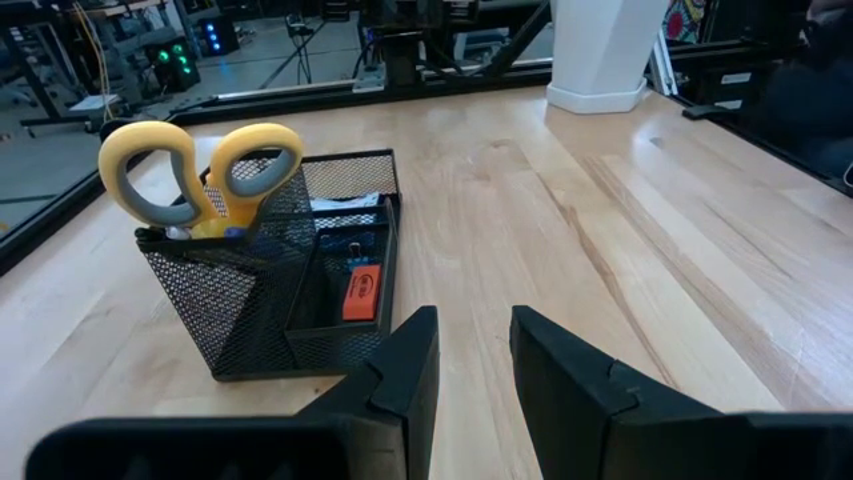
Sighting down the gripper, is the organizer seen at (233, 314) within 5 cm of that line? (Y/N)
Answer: N.
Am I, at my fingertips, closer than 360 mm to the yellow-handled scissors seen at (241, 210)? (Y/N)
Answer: Y.
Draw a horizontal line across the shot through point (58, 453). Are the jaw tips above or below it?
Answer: Above.
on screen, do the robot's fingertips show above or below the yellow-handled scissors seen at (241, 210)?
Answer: Below.
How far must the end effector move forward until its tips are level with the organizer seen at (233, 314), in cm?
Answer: 10.4
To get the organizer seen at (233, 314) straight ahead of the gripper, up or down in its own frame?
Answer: down
